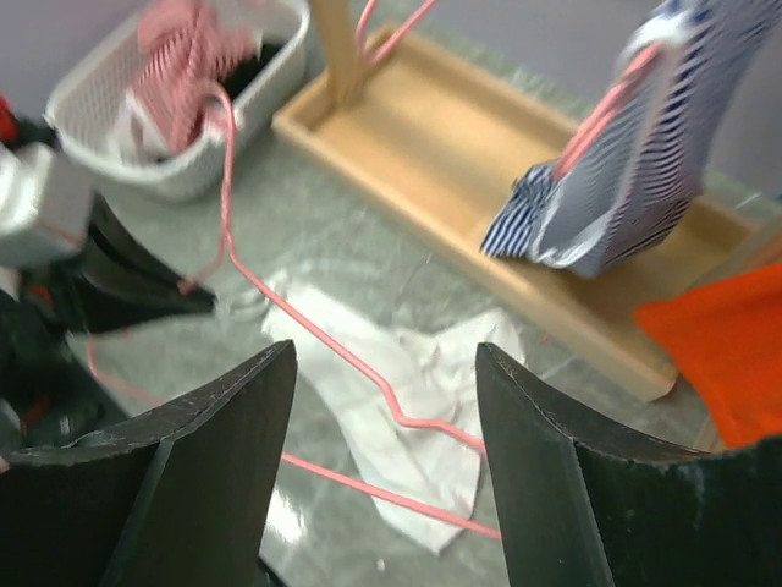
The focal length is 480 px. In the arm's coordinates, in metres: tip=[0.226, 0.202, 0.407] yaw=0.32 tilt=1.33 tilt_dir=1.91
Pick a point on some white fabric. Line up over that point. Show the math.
White fabric: pixel (422, 465)
Where the gripper would land: (427, 471)
Gap right in the image ≈ -0.006 m
Gap up in the image ≈ 0.005 m
Image right, in the arm's axes = (cos(yaw), sin(yaw)) = (cos(0.32), sin(0.32)) = (0.949, 0.315)
Image up, in the arm's axes = (-sin(yaw), cos(yaw)) = (-0.315, 0.949)
Move = gap right × image right + gap up × image up = -0.006 × (0.949, 0.315) + 0.005 × (-0.315, 0.949) = (-0.007, 0.003) m
New position = tip + move = (0.226, 0.202) + (-0.007, 0.003) = (0.219, 0.205) m
Distance to move = √((-0.007)² + 0.003²) = 0.008 m
Lined up to begin with (within 0.02 m)? 0.008 < 0.02, so yes
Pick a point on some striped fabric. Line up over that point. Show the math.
Striped fabric: pixel (628, 192)
Where the gripper would land: (427, 471)
Gap right in the image ≈ 0.136 m
Gap up in the image ≈ 0.134 m
Image right, in the arm's axes = (cos(yaw), sin(yaw)) = (cos(0.32), sin(0.32)) = (0.949, 0.315)
Image up, in the arm's axes = (-sin(yaw), cos(yaw)) = (-0.315, 0.949)
Move = gap right × image right + gap up × image up = 0.136 × (0.949, 0.315) + 0.134 × (-0.315, 0.949) = (0.087, 0.170) m
New position = tip + move = (0.226, 0.202) + (0.087, 0.170) = (0.313, 0.372) m
Distance to move = √(0.087² + 0.170²) = 0.191 m
Lined up to begin with (within 0.02 m)? 0.191 ≥ 0.02, so no
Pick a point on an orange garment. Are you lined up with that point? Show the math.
Orange garment: pixel (721, 330)
Where the gripper would land: (427, 471)
Gap right in the image ≈ 0.215 m
Gap up in the image ≈ 0.073 m
Image right, in the arm's axes = (cos(yaw), sin(yaw)) = (cos(0.32), sin(0.32)) = (0.949, 0.315)
Image up, in the arm's axes = (-sin(yaw), cos(yaw)) = (-0.315, 0.949)
Move = gap right × image right + gap up × image up = 0.215 × (0.949, 0.315) + 0.073 × (-0.315, 0.949) = (0.181, 0.137) m
New position = tip + move = (0.226, 0.202) + (0.181, 0.137) = (0.407, 0.339) m
Distance to move = √(0.181² + 0.137²) = 0.227 m
Lined up (within 0.02 m)? 0.227 ≥ 0.02, so no
